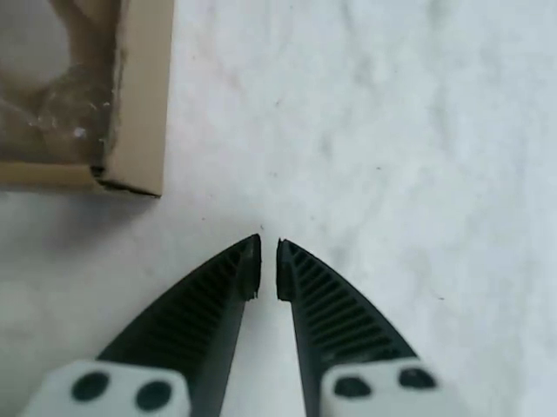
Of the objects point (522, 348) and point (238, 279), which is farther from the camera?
point (522, 348)

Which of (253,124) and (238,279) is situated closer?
(238,279)

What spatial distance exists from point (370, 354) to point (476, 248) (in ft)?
0.437

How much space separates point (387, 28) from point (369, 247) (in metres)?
0.109

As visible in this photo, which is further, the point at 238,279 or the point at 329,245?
the point at 329,245

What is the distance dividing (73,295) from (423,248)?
0.162m

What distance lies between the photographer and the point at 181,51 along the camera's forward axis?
0.184 m

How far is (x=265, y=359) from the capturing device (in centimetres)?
17.7

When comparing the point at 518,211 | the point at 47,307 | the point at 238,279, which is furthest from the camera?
the point at 518,211

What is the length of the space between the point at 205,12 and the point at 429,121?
121mm

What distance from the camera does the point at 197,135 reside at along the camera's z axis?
18.2 cm

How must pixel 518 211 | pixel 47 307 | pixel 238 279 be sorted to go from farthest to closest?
1. pixel 518 211
2. pixel 47 307
3. pixel 238 279

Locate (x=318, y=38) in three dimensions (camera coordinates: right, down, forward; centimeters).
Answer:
(1.5, -8.1, 18.7)

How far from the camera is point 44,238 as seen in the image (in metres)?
0.170

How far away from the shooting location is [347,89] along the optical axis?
190 mm

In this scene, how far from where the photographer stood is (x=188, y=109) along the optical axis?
0.182 meters

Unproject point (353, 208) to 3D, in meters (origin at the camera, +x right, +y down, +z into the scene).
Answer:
(0.032, 0.000, 0.186)

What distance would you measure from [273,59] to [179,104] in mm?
49

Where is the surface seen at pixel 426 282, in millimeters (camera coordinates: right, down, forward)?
(69, 36, 192)

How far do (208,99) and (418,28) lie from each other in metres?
0.111

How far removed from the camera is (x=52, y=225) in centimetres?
17.1

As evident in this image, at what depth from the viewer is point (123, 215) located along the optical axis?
17.4 cm

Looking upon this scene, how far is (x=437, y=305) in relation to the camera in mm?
192
